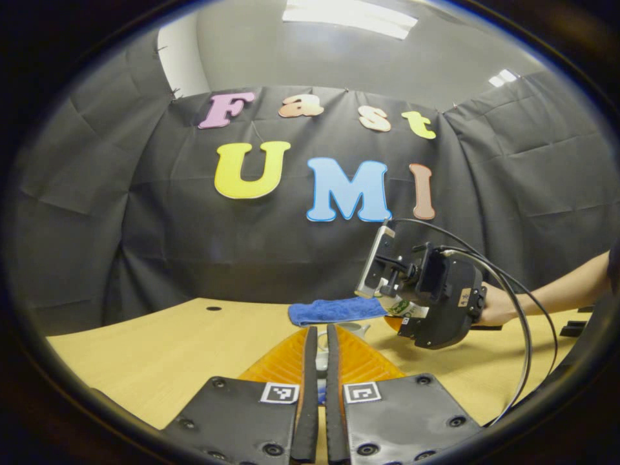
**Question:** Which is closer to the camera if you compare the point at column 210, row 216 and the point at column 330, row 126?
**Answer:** point at column 210, row 216

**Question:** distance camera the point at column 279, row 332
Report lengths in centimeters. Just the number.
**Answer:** 48.0

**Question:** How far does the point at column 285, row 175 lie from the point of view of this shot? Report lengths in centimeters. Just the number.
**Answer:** 87.9

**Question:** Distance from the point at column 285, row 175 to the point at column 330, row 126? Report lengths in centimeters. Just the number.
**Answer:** 40.2

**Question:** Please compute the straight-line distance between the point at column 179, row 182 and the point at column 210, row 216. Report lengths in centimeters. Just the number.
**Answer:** 25.8

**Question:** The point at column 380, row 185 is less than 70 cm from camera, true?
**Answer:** no

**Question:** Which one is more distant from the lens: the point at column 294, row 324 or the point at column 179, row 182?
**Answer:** point at column 179, row 182

